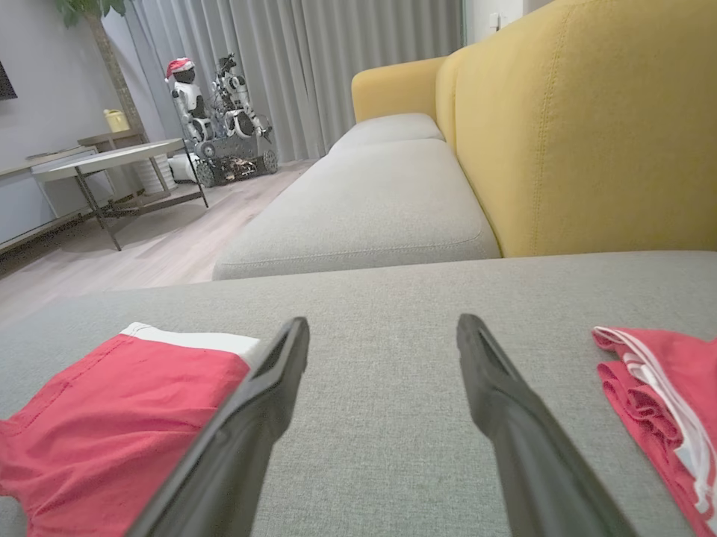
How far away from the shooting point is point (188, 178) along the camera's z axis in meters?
3.589

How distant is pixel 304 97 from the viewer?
3.646m

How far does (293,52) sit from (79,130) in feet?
6.120

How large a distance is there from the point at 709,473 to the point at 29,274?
262.7cm

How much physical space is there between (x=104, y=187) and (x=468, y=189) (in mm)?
2879

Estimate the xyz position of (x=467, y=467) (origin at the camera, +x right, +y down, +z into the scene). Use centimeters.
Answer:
(6.7, 12.2, 21.3)

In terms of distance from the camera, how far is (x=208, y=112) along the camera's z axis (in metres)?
3.601

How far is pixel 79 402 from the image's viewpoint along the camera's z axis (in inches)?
10.35

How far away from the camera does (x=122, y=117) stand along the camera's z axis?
293.4 centimetres

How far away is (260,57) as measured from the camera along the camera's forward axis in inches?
138.74

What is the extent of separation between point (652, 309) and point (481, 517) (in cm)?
25.6

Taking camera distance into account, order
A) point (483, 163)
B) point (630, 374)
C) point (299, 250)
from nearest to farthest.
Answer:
point (630, 374) → point (299, 250) → point (483, 163)

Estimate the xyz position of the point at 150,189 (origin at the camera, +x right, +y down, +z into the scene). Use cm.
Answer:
(-180.3, -67.9, 332.6)

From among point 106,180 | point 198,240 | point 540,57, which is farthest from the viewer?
point 106,180

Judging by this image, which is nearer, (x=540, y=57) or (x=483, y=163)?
(x=540, y=57)

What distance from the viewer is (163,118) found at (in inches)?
150.35

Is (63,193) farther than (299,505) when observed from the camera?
Yes

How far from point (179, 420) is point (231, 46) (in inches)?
159.01

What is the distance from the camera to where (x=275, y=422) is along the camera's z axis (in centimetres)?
8.1

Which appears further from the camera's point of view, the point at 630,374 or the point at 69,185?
the point at 69,185

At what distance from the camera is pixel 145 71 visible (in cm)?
364.5

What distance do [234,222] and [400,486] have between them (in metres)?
2.155

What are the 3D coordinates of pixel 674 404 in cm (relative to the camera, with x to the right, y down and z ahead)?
(18.4, 7.9, 19.5)
